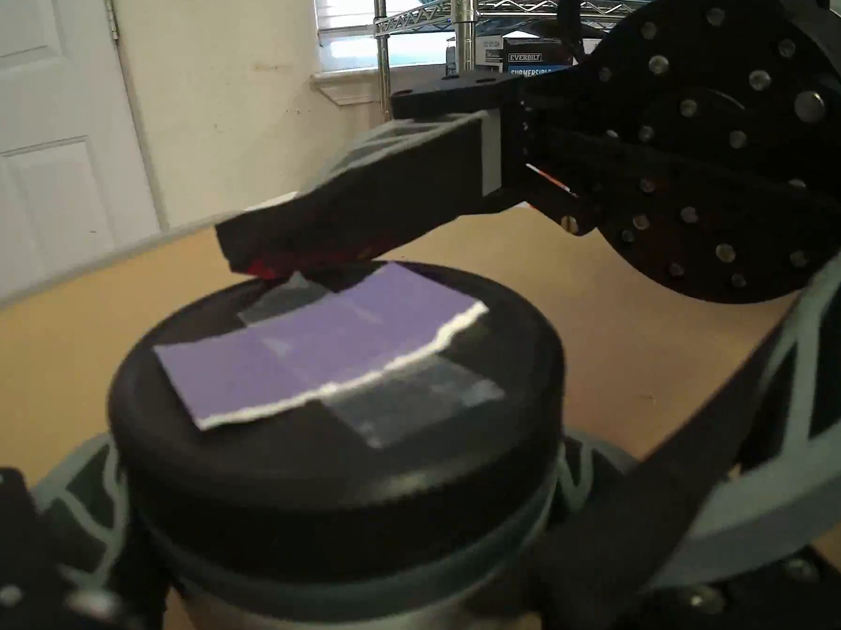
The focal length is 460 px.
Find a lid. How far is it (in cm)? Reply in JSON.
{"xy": [287, 498], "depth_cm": 5.0}
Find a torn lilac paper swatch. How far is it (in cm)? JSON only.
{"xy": [341, 342], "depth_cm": 7.5}
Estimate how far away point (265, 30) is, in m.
0.924
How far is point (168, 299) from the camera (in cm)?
27.3
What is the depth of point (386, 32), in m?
0.849
